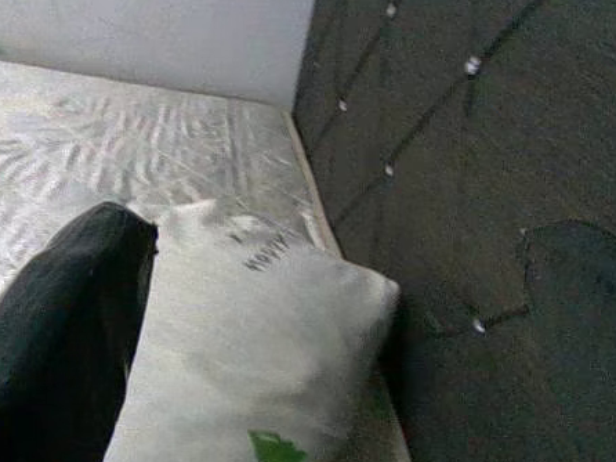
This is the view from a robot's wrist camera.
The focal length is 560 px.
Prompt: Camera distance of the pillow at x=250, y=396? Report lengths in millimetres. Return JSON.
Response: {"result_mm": 396}

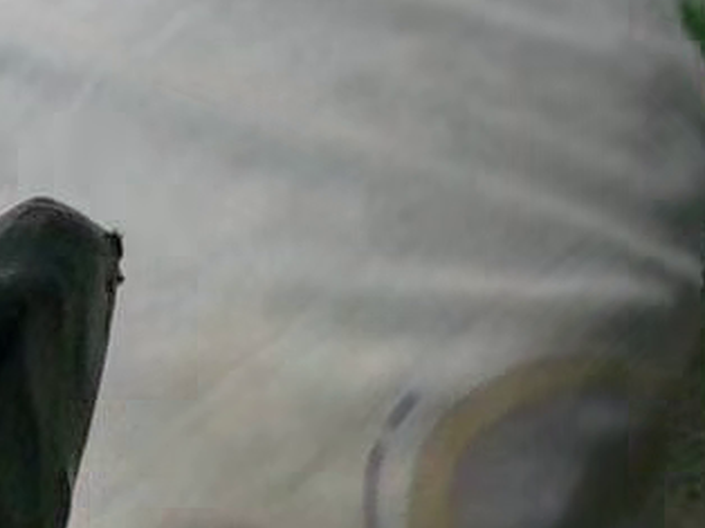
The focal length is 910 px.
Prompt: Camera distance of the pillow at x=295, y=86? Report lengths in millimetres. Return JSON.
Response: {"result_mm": 205}

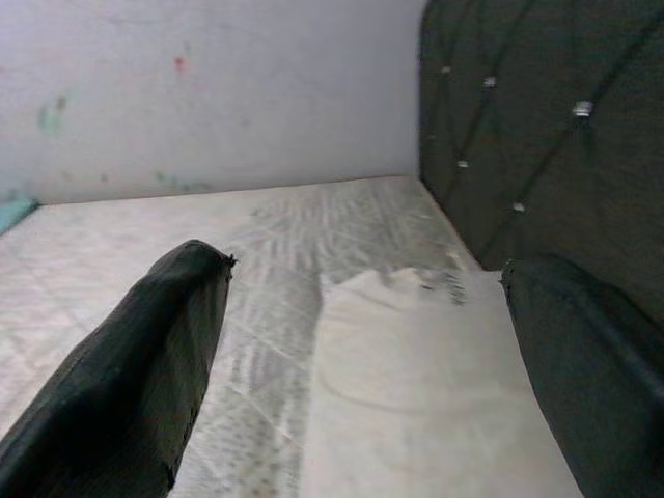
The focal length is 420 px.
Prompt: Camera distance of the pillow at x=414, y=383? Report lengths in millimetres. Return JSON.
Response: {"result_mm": 398}

